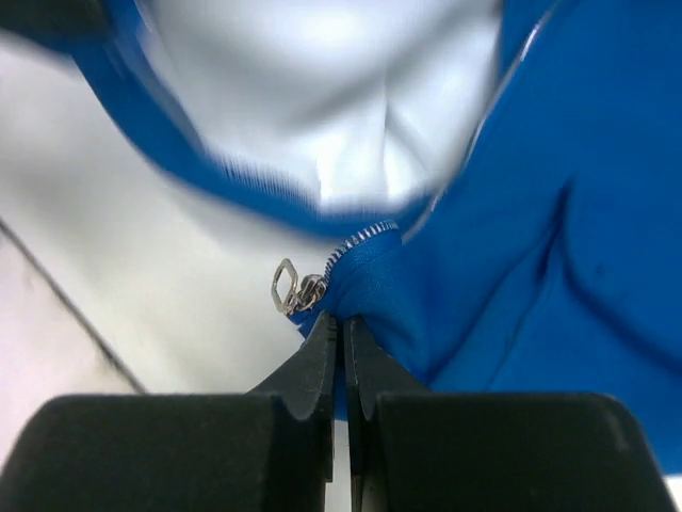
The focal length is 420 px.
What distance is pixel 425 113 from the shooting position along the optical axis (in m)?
0.265

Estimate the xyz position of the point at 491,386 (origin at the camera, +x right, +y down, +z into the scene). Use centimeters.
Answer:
(7.0, 6.1, 19.9)

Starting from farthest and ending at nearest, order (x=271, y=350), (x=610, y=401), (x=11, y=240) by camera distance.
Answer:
(x=11, y=240)
(x=271, y=350)
(x=610, y=401)

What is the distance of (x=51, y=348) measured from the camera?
0.263 meters

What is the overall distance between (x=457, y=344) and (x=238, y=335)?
12.6 centimetres

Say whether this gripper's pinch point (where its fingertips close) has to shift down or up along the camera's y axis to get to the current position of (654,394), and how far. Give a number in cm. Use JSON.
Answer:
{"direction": "down", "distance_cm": 4.0}

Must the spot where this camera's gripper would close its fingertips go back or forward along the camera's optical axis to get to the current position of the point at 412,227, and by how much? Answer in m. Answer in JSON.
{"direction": "forward", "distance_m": 0.091}

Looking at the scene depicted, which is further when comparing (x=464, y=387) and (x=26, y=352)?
(x=26, y=352)

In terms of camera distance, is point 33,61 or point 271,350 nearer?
point 271,350

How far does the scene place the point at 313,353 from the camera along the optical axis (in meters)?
0.103

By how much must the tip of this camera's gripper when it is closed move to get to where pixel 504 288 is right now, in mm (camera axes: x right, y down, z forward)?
(84, -8, 67)

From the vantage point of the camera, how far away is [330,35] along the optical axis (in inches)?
10.80

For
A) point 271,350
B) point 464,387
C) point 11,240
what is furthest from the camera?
point 11,240

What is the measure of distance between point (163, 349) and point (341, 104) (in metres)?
0.191

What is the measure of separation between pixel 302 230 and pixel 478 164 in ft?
0.366

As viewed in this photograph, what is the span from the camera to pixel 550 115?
0.778ft

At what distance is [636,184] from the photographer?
220mm

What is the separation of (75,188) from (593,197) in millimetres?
338

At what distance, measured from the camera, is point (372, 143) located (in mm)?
268

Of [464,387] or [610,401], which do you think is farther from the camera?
[464,387]

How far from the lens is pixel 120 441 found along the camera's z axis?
0.104ft

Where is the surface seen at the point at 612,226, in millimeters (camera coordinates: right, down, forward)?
(139, -17, 216)

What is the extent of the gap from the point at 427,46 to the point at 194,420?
0.943ft

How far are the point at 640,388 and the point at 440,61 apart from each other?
0.711 feet

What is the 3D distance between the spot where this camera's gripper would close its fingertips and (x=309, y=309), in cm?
1.4

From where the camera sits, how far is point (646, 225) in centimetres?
21.4

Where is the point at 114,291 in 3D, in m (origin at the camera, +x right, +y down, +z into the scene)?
(-0.150, 0.021, 0.270)
